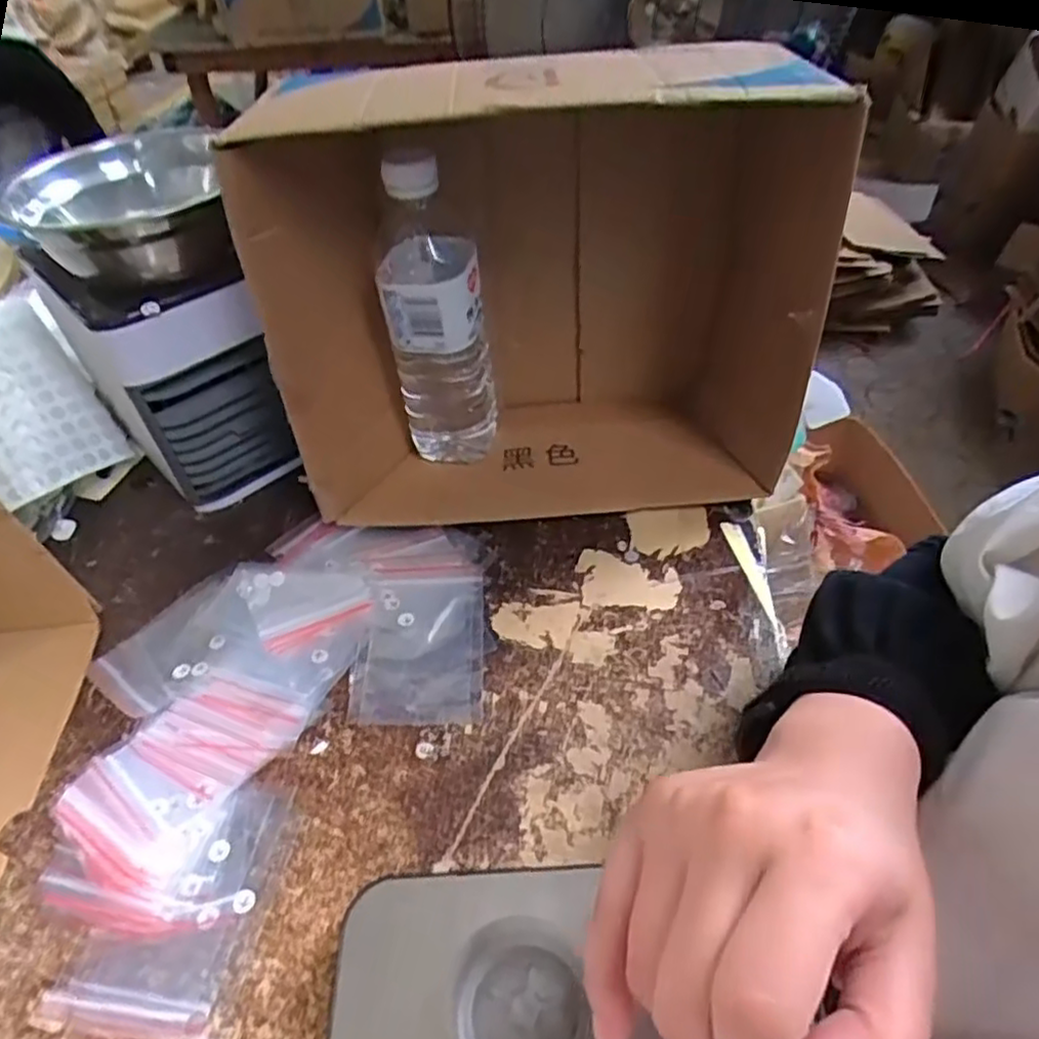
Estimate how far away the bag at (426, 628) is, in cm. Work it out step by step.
Endpoints: (418, 529), (418, 725)
Real size ≈ 12.4 cm
Size in pixels = 725 - 529 = 196 px
Focal length ≈ 710 px
Depth = focal length * real size / size in pixels = 710 * 12.4 / 196 = 44.9 cm
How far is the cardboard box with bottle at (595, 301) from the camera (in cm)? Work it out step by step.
Endpoints: (215, 158), (859, 158)
Real size ≈ 42.0 cm
Size in pixels = 859 - 215 = 644 px
Depth = focal length * real size / size in pixels = 710 * 42.0 / 644 = 46.3 cm
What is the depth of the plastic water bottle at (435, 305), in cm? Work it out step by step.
Endpoints: (411, 148), (451, 463)
Real size ≈ 21.7 cm
Size in pixels = sqrt((451 - 411)^2 + (463 - 148)^2) = 318 px
Depth = focal length * real size / size in pixels = 710 * 21.7 / 318 = 48.4 cm
